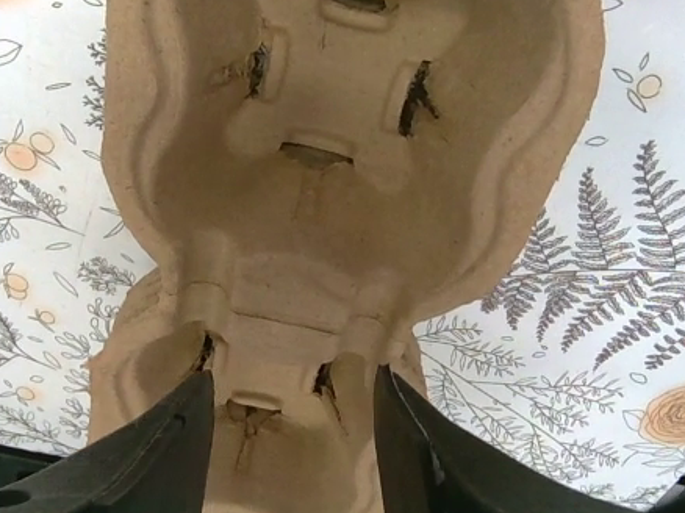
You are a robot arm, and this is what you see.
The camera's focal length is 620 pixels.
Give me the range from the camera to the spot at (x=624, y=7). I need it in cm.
The camera is 19.1 cm from the spot at (x=624, y=7).
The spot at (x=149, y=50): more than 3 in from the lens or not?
yes
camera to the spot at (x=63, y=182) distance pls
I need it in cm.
Close to 22.5 cm.
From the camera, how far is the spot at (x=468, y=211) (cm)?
15.8 cm.
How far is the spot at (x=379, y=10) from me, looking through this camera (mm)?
165 mm or so.
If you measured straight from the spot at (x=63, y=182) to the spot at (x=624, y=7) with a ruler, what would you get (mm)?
Straight line: 195 mm.
